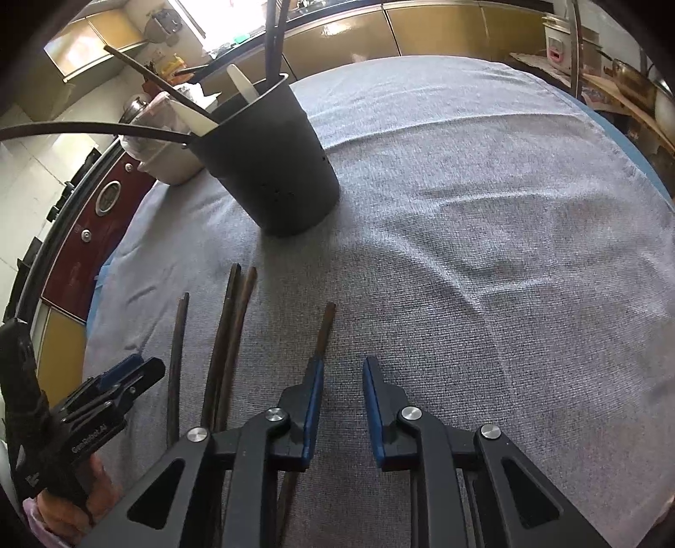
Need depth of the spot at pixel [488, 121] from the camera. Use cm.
17.6 cm
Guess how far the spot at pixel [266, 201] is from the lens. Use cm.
15.5 cm
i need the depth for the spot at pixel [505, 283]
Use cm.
12.1 cm
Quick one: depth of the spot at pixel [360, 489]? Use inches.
4.0 in
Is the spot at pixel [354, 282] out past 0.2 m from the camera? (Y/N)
N
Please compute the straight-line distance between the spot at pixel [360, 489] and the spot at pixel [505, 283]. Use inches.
5.2 in
